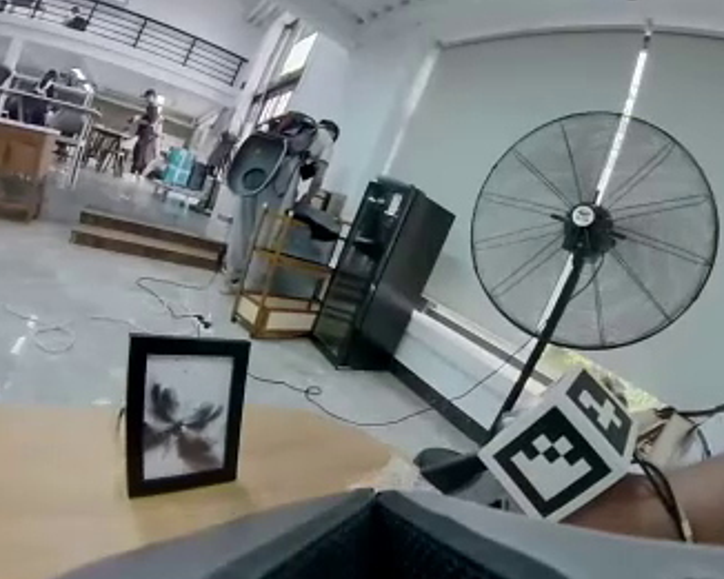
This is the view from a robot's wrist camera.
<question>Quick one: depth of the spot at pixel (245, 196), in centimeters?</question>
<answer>202.3 centimeters</answer>
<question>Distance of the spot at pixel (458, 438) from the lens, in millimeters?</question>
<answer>1581 millimeters</answer>
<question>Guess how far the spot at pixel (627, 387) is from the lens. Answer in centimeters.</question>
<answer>122.2 centimeters</answer>
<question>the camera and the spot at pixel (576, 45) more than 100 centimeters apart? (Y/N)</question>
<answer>Y</answer>
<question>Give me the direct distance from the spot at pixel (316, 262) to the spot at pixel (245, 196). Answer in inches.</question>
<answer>25.9 inches</answer>
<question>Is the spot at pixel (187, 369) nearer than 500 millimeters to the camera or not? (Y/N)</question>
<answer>Y</answer>
